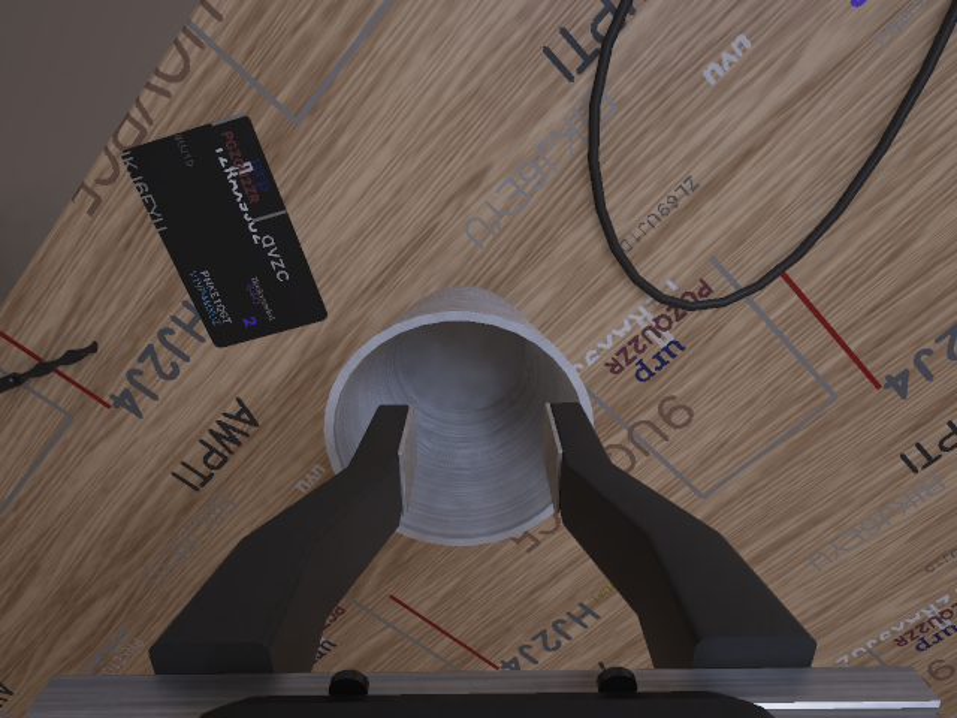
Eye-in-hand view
- Guess how far the drill bit at (45,367) is from the lens.
- 24.6 centimetres.
- Vertical offset of the card at (226,231) w.r.t. gripper axis, gripper frame.
- Up 3.8 centimetres.
- left/right distance from the fingertips to the card at (226,231)
- Left 10.4 centimetres.
- How much more must the gripper move forward for its fingers to be level with the cup at (461,413)?
- 9.5 centimetres.
